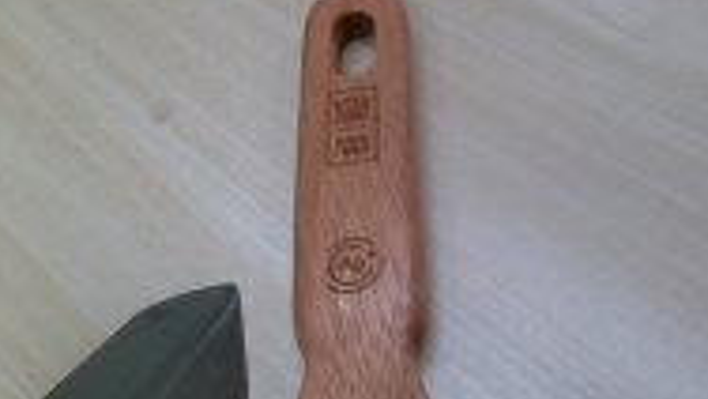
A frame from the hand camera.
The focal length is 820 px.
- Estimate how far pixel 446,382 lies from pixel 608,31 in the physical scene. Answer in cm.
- Pixel 446,382 lies at a distance from pixel 608,31 of about 9.0 cm.
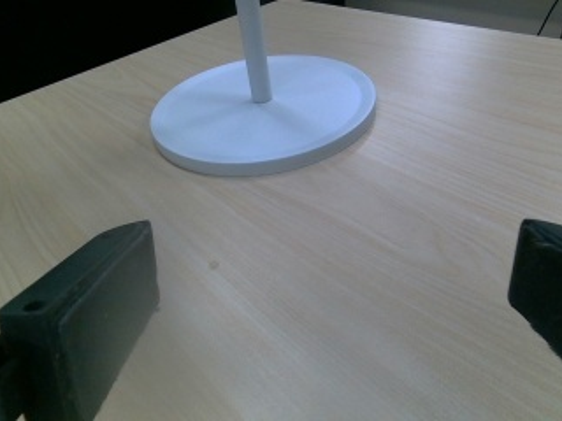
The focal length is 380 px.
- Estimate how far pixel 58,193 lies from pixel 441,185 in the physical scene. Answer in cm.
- Pixel 58,193 lies at a distance from pixel 441,185 of about 28.5 cm.
